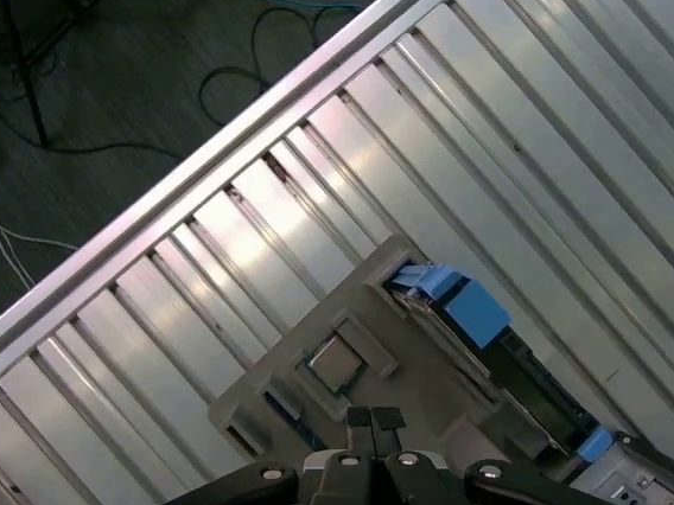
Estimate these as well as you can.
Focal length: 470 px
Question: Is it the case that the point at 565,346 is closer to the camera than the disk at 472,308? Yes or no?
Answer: no

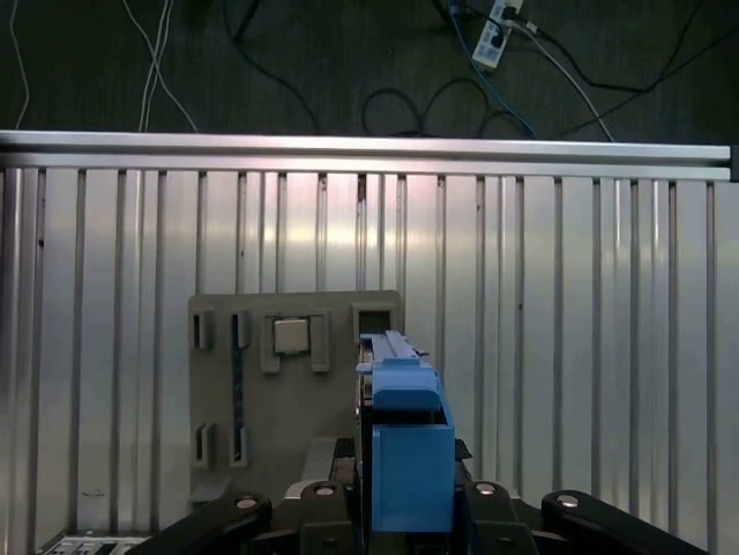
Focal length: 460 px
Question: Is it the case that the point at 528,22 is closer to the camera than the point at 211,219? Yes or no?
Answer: no

